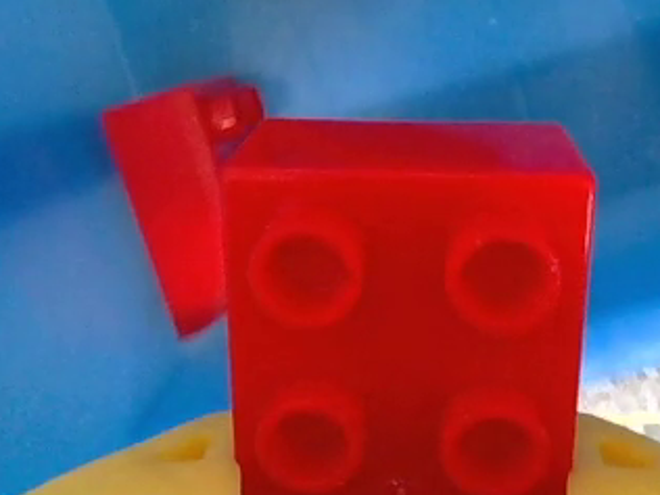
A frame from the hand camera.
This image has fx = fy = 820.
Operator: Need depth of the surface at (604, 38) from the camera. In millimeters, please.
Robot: 167
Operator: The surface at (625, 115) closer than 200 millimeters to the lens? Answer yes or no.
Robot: Yes
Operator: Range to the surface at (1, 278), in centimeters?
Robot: 12.6
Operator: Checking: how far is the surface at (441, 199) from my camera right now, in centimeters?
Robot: 6.6
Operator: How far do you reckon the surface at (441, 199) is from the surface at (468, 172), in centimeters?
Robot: 0.3
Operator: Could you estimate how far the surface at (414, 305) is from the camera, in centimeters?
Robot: 7.0
